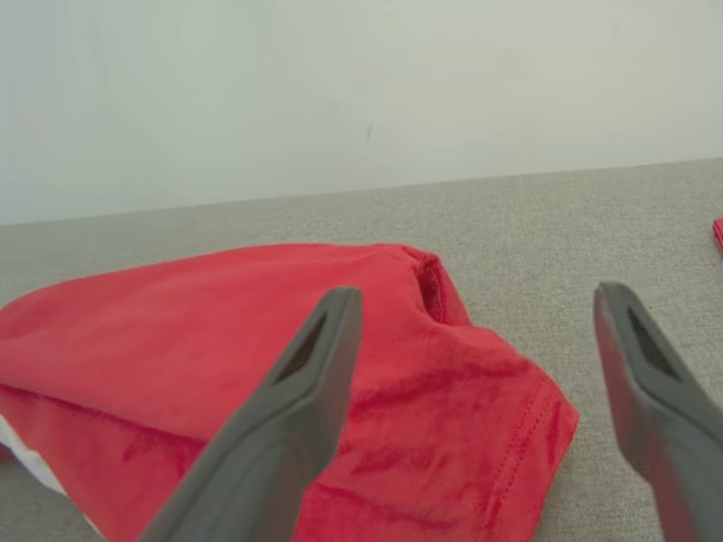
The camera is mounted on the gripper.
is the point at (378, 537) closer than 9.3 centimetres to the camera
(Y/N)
N
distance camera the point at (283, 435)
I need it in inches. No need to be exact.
3
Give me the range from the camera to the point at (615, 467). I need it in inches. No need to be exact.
8
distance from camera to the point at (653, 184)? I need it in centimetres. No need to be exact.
39
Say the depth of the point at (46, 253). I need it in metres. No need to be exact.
0.49
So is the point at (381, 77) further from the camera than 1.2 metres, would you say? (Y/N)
N
